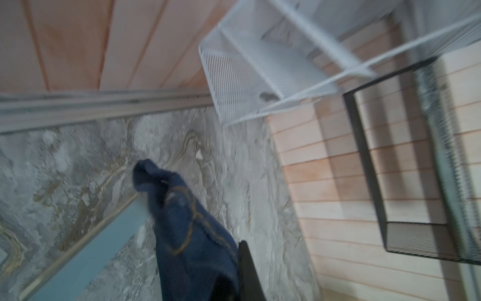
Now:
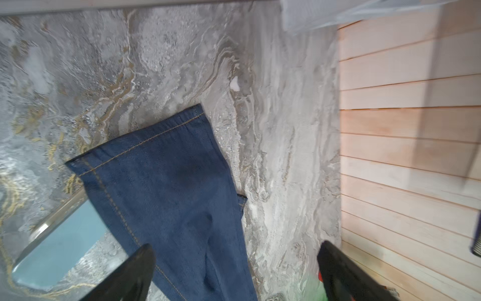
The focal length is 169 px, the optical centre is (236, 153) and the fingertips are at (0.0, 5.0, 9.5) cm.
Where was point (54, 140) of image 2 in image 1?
[61, 205]
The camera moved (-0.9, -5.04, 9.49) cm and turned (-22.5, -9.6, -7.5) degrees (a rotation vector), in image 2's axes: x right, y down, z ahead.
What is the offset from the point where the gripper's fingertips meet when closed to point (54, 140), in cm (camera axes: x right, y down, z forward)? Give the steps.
In image 1: (61, 205)
Lens distortion: small
Corrected for the turn = (61, 205) rotated by (22.5, 9.6, 7.5) degrees = (113, 117)
Disparity in x = 113 - 54 = 59 px
Pixels from centre = 113 - 236 = -123 px
Depth = (focal length * move right - pixels from centre * move ahead) / disparity = (169 * (-0.9) - (-123) * 9.49) / 59 = (-152.1 - (-1167.27)) / 59 = 1015.17 / 59 = 17.2 cm
Right of the camera = (x - centre x) * depth / focal length = (54 - 236) * 17.2 / 169 = -18.5 cm
Down from the camera = (y - centre y) * depth / focal length = (140 - 153) * 17.2 / 169 = -1.3 cm
Offset = (right, down, depth) - fingertips = (-18.5, -1.3, 17.2) - (0.0, 5.0, 9.5) = (-18.5, -6.3, 7.7) cm
If I closed now, would that point be between the fingertips? no
